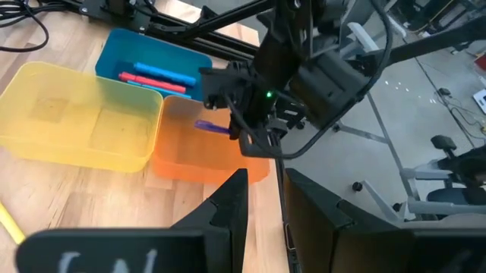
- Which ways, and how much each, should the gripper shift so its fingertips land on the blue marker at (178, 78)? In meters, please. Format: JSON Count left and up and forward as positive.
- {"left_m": 0.146, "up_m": 0.001, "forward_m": 0.408}
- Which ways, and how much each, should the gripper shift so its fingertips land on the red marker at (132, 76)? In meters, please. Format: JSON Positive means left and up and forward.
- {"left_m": 0.222, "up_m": 0.008, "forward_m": 0.372}
